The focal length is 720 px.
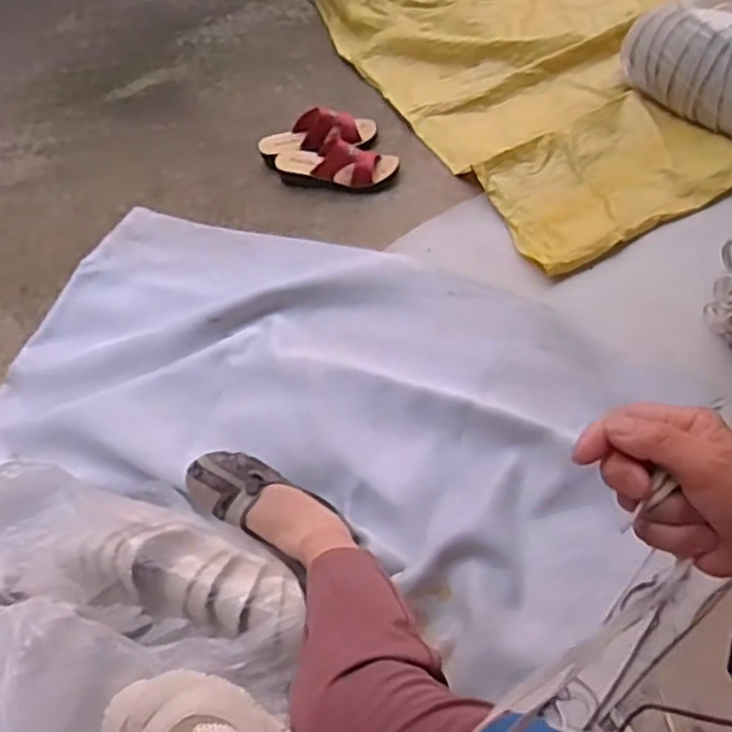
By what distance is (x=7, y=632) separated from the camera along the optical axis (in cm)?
73.4

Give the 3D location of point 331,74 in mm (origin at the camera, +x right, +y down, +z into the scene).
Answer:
(-70, -661, 1689)

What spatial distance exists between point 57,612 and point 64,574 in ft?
0.370

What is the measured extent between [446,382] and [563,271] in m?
0.299

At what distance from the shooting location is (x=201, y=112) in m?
1.611

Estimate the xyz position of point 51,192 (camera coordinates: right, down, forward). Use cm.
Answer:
(-61.6, -34.3, 154.4)

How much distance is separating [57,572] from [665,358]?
0.874m

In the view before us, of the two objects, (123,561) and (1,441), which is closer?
(123,561)

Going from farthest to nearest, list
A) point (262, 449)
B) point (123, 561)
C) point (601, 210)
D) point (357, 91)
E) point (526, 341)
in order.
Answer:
point (357, 91) → point (601, 210) → point (526, 341) → point (262, 449) → point (123, 561)

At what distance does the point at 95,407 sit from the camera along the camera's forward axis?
1.131 metres

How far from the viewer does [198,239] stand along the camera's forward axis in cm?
136.7

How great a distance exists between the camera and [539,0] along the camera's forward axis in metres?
1.796

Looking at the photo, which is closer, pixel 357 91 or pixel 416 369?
pixel 416 369

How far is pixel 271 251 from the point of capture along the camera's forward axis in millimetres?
1323

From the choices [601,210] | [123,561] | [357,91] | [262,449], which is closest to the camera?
[123,561]

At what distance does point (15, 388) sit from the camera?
120.0 centimetres

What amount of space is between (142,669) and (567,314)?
31.89 inches

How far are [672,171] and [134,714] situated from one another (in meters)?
1.243

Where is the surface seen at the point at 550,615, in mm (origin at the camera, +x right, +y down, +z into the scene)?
(226, 304, 842)

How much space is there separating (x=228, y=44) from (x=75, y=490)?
132.3 cm

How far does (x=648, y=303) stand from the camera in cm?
114.4

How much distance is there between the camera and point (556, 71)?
1539 mm

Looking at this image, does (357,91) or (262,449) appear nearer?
(262,449)
